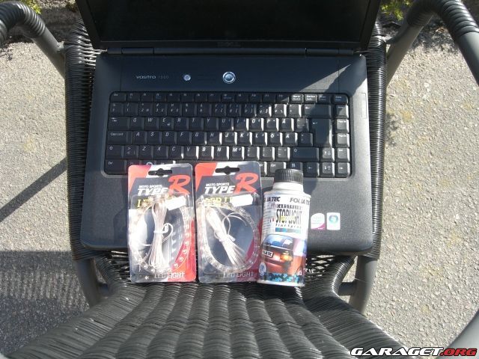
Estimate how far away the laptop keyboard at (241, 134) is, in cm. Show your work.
Edge pixels: (106, 131), (349, 136)
Physical size ≈ 30.9 cm
Apparent size = √((349 − 106)² + (136 − 131)²) = 243 px
Focal length ≈ 530 px
Depth = focal length × physical size / apparent size = 530 × 30.9 / 243 = 67.4 cm
